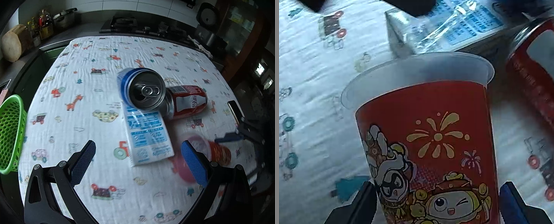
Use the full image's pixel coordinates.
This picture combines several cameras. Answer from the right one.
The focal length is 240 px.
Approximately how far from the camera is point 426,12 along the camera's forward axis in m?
0.120

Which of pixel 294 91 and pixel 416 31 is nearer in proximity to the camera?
pixel 416 31

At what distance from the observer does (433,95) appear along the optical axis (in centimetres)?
9.8

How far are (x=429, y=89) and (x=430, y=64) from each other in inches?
0.62

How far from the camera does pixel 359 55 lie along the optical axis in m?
0.210

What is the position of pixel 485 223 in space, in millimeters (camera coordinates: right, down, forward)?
(32, 52, 99)

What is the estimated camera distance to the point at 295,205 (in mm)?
156

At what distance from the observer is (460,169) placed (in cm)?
9.7

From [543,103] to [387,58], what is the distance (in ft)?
0.448

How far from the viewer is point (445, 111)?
0.322ft

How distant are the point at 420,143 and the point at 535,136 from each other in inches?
4.96

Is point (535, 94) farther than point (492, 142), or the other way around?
point (535, 94)

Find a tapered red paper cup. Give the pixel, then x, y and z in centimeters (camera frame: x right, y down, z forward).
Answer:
[433,172], at (0.7, 2.5, 9.6)

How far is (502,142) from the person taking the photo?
0.176 metres

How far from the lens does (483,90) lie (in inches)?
4.40

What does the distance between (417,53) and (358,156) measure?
0.283 ft

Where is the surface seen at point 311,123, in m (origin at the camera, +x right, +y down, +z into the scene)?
(-0.087, 0.009, 0.183)

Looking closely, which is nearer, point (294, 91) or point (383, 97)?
point (383, 97)
